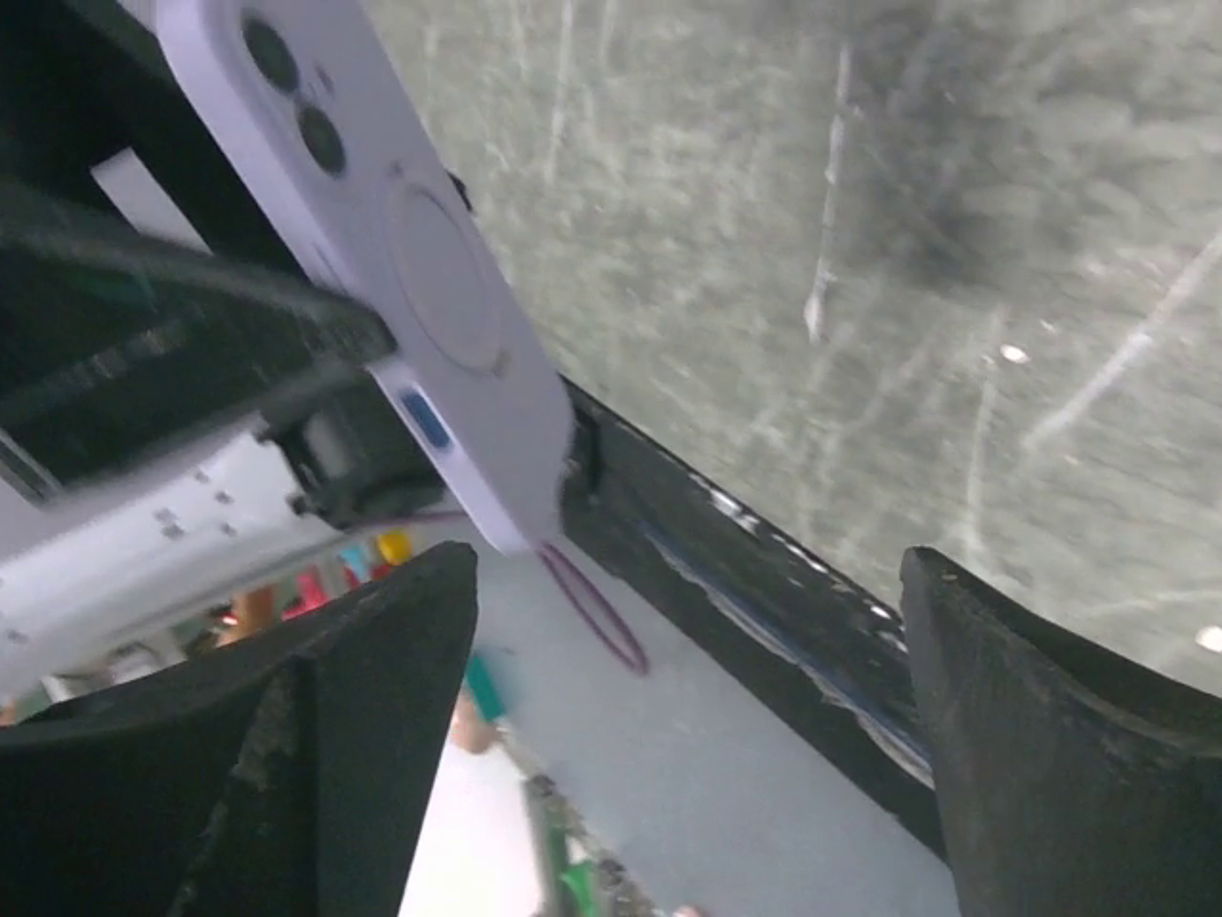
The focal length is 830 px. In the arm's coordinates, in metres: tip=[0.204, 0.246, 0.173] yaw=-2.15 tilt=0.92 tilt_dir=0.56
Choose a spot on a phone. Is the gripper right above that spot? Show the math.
Phone: pixel (277, 62)
Spot straight below the gripper: (1127, 336)
Offset right in the image ≈ -0.113 m
Offset up in the image ≈ 0.076 m
Image right, in the arm's axes = (cos(yaw), sin(yaw)) = (cos(-2.15), sin(-2.15)) = (-0.547, -0.837)
Image up, in the arm's axes = (-sin(yaw), cos(yaw)) = (0.837, -0.547)
Move = offset right × image right + offset up × image up = -0.113 × (-0.547, -0.837) + 0.076 × (0.837, -0.547) = (0.125, 0.053) m
Goal = tip + move = (0.204, 0.246) + (0.125, 0.053) = (0.329, 0.299) m
Length of the move = √(0.125² + 0.053²) = 0.136 m
Lined up (within 0.02 m)? 0.136 ≥ 0.02, so no
